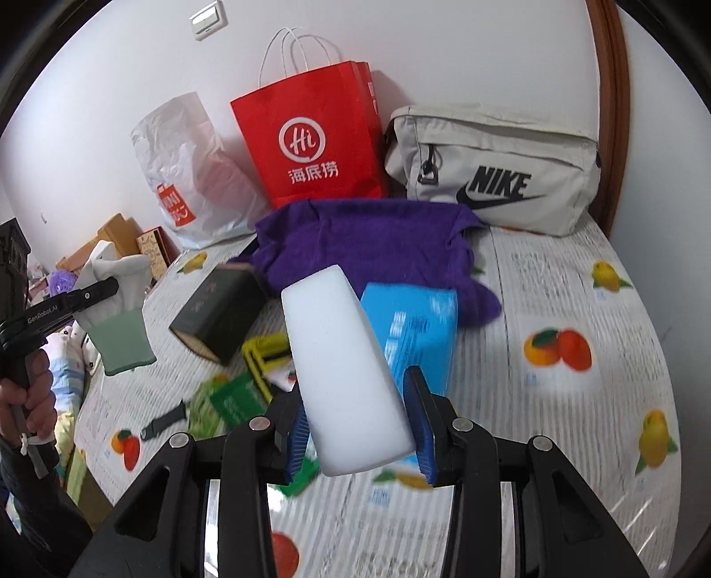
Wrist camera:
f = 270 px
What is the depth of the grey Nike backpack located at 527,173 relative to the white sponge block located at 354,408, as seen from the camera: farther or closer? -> farther
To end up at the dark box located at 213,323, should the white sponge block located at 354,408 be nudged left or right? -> left
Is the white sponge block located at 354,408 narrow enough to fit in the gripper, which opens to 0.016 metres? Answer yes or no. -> no
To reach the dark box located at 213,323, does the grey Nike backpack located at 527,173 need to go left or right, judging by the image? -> left
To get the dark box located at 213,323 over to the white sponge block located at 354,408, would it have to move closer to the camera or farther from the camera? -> closer
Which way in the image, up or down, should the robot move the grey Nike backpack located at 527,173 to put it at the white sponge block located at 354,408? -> down
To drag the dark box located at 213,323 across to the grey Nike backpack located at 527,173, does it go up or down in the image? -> up
